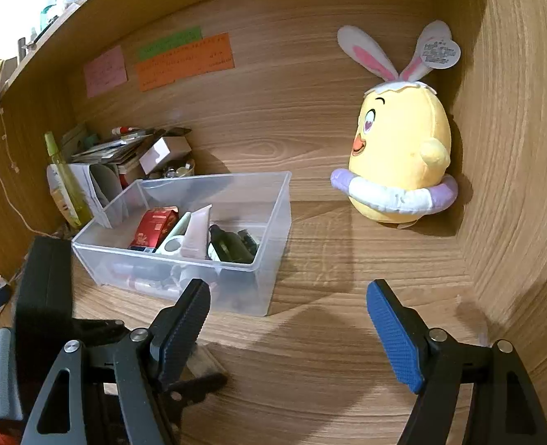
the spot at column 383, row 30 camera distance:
26.0 centimeters.
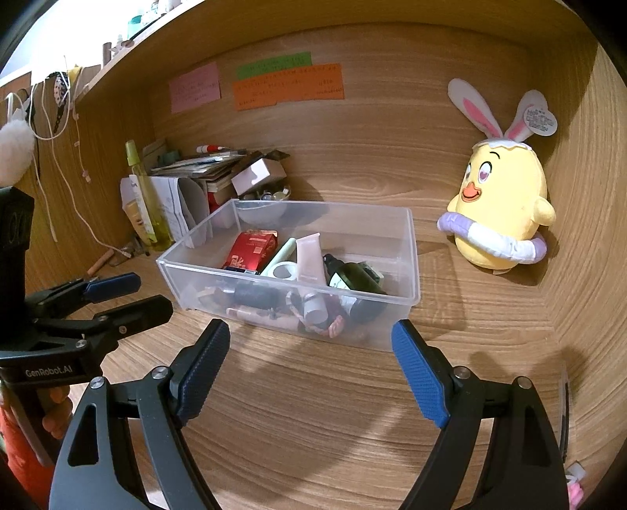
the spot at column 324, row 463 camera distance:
12.9 centimeters.
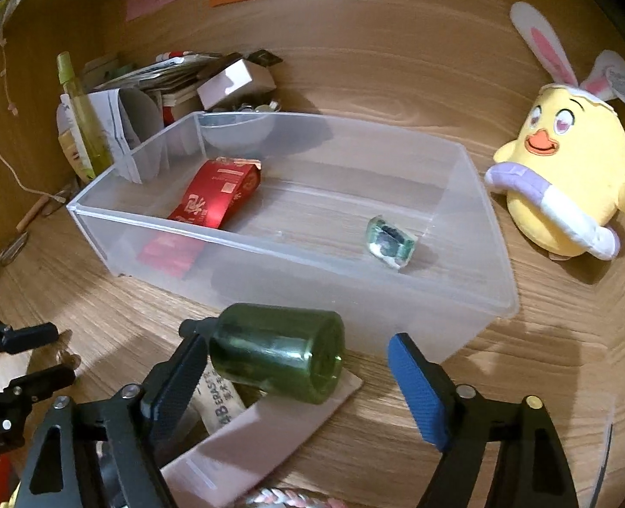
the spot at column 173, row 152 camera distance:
21.3 centimeters.
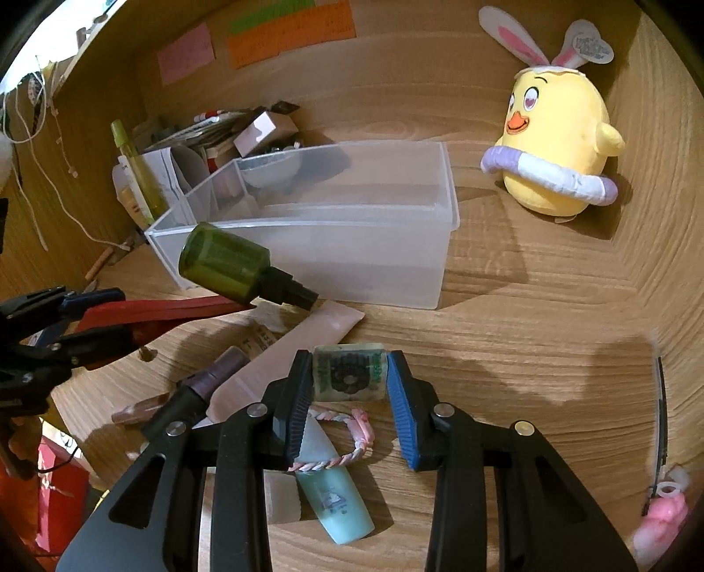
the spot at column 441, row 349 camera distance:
16.4 centimeters.
